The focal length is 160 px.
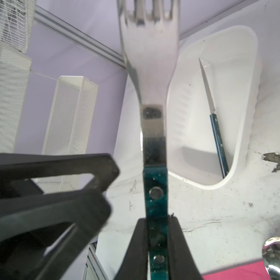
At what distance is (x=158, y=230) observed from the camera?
0.275 feet

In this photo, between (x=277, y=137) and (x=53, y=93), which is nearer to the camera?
(x=277, y=137)

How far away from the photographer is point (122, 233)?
506 mm

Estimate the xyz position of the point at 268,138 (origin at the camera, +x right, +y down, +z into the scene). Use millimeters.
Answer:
(199, -1, 222)

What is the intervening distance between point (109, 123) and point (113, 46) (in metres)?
0.28

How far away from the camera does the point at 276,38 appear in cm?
23.1

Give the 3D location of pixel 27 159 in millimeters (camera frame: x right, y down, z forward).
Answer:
(-65, 11, 99)

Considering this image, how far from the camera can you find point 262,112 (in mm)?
234

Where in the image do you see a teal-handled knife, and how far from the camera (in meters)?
(217,135), 0.274 meters

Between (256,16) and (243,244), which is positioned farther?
(256,16)

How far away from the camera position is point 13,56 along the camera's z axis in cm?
37.8

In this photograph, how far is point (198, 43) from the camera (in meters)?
0.28

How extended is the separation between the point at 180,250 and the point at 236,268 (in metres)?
0.26

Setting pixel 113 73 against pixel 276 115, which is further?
pixel 113 73

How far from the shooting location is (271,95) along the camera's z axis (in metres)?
0.23

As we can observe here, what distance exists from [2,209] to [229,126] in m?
0.30

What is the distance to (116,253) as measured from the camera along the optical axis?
51.6 centimetres

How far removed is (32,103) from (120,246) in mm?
496
